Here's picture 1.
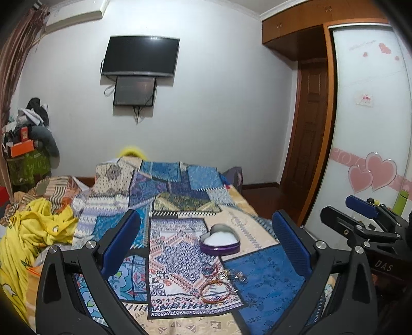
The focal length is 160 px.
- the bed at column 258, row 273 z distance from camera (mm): 275
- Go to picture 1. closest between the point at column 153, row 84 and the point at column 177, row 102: point at column 153, row 84
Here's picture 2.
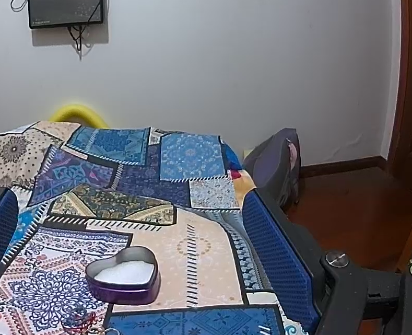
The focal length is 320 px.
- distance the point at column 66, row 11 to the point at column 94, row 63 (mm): 313
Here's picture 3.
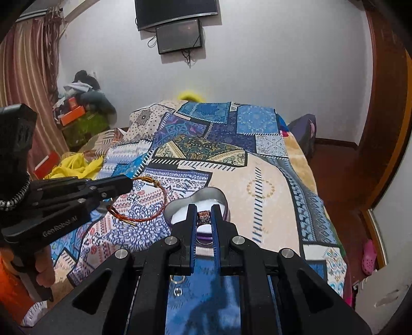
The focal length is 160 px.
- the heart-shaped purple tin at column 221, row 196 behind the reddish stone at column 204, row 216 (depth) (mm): 118
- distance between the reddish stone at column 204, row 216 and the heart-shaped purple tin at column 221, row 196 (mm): 122
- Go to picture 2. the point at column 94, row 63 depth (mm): 1537
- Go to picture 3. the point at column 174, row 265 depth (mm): 65
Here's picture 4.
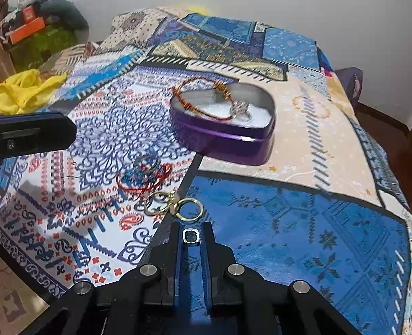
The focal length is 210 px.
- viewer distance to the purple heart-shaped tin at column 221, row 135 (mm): 160
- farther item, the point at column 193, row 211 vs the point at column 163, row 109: point at column 163, row 109
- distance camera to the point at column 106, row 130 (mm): 210
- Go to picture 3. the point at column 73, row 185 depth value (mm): 129
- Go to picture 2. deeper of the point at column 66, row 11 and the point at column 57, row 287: point at column 66, row 11
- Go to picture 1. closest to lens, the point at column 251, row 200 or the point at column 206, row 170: point at column 206, row 170
